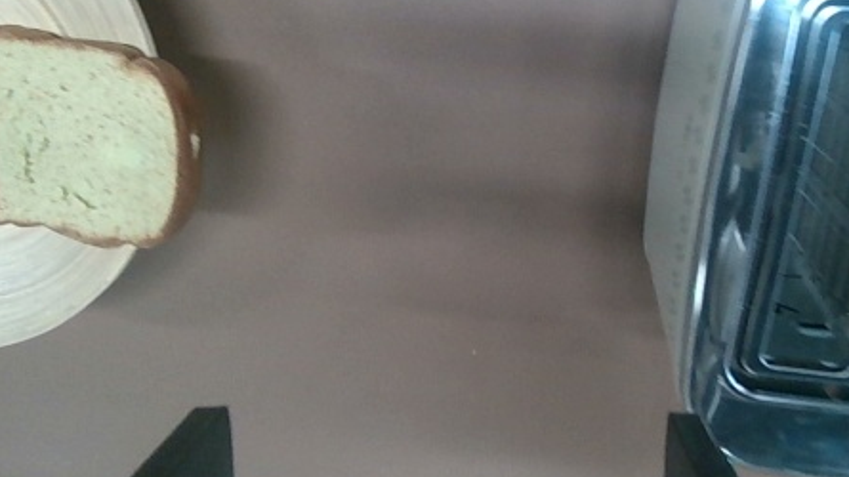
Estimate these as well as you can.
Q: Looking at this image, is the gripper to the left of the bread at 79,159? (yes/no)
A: No
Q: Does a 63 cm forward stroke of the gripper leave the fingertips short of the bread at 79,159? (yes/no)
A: No
